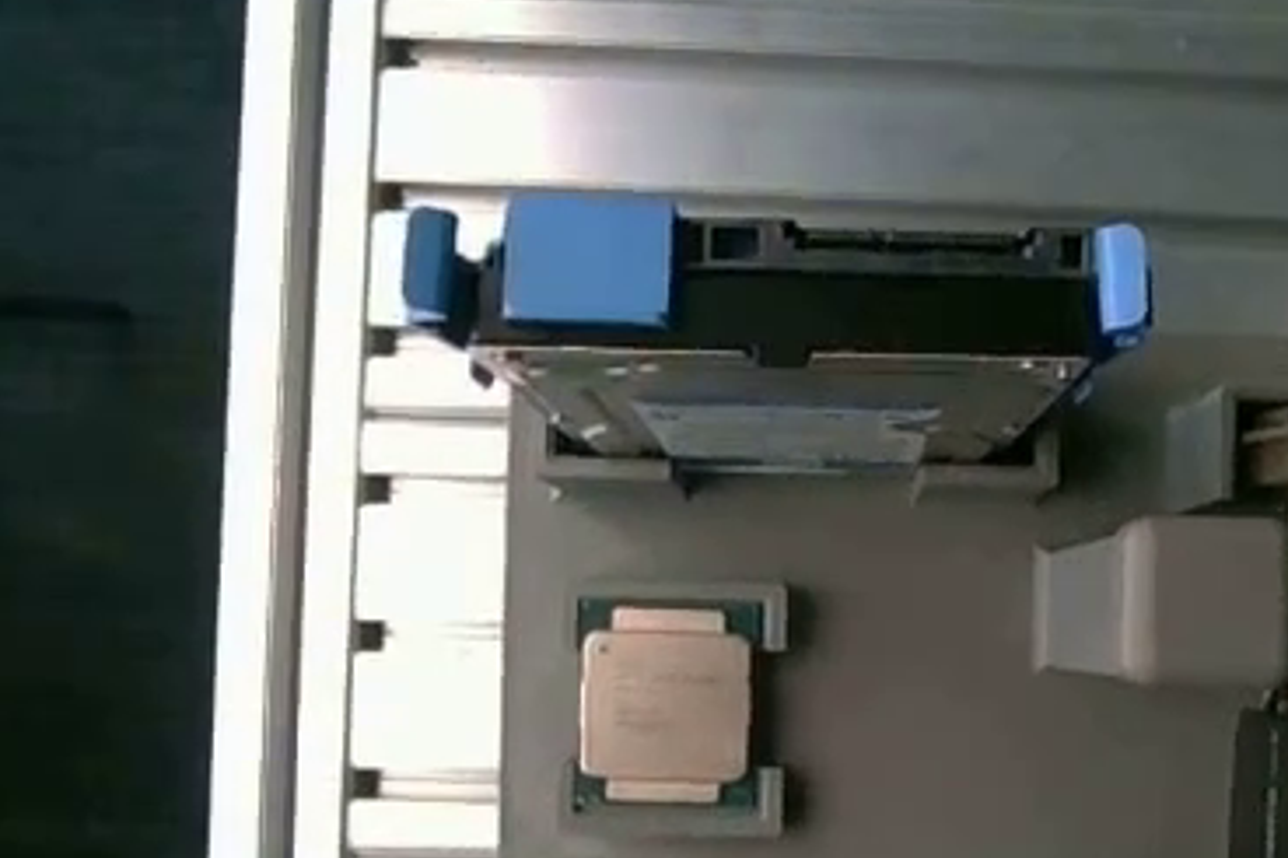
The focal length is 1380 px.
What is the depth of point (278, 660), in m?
0.372
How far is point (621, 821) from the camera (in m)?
0.355
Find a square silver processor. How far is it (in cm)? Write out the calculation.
Location: (666, 702)
Endpoints: (663, 798), (668, 627)
Apparent span = sqrt((668 - 663)^2 + (798 - 627)^2) = 171 px
Real span: about 4.4 cm
Distance from the camera = focal length * real span / apparent span = 1380 * 4.4 / 171 = 35.5 cm
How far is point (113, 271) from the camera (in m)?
1.229
